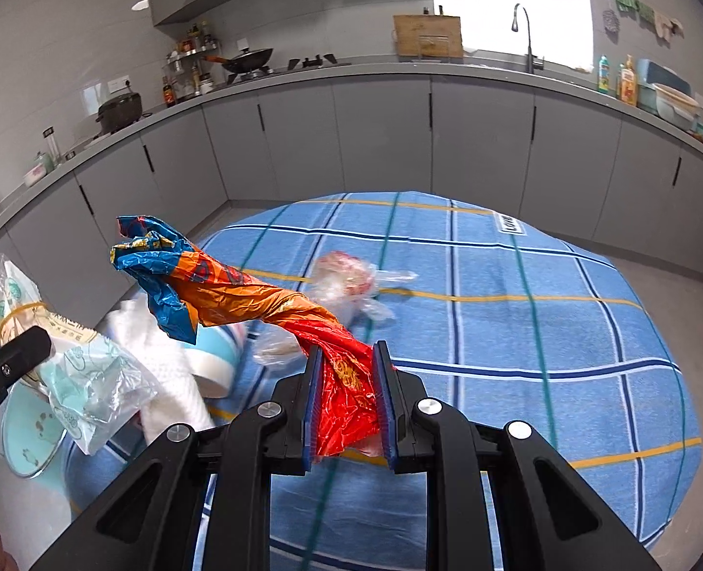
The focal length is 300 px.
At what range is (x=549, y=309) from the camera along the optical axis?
0.233 metres

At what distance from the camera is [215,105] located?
130.0 centimetres

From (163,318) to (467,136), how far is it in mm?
1265

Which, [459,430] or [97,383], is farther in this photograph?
[97,383]

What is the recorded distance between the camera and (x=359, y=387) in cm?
11.7

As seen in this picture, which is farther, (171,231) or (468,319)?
(468,319)

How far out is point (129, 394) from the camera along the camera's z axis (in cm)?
11.2

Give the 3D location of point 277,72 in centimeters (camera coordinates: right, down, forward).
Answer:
(-37.0, -108.0, 121.5)

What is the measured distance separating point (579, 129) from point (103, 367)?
1431mm

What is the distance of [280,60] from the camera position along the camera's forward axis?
1506mm

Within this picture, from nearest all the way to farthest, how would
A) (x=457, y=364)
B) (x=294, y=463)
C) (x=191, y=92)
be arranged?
(x=294, y=463) < (x=457, y=364) < (x=191, y=92)

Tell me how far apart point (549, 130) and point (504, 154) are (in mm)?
234

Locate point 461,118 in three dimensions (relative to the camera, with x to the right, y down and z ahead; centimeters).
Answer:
(44.7, -66.4, 101.2)

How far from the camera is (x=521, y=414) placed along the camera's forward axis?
177 millimetres

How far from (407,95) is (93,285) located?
158.8 centimetres

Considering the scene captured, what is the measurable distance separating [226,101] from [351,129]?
28.27 inches

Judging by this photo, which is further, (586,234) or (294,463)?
(586,234)

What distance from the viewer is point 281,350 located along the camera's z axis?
0.699ft

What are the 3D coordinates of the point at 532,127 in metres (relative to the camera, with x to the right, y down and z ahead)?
(0.729, -0.622, 0.915)

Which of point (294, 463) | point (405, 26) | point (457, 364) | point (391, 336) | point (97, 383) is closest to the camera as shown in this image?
point (294, 463)

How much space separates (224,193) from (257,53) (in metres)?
0.898

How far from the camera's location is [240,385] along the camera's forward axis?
224 millimetres

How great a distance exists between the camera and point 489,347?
8.92 inches
